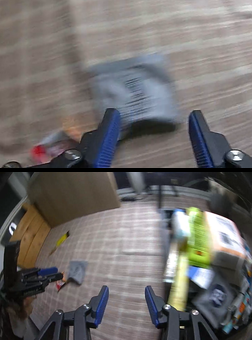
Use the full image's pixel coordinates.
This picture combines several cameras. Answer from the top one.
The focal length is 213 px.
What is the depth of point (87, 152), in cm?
7.9
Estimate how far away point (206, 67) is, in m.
0.23
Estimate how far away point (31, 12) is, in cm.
21.8
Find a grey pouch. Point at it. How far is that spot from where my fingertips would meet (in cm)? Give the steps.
Where the fingertips would meet: at (152, 111), depth ≈ 13.1 cm
Grey pouch: at (135, 89), depth ≈ 20.8 cm
Ahead = object depth - fingertip depth = 20.8 - 13.1 = 7.7 cm
Right of the fingertips ≈ -1.7 cm
Down from the fingertips ≈ -0.3 cm
Straight-line distance = √(ahead² + right² + down²) = √(7.7² + (-1.7)² + (-0.3)²) = 7.9 cm
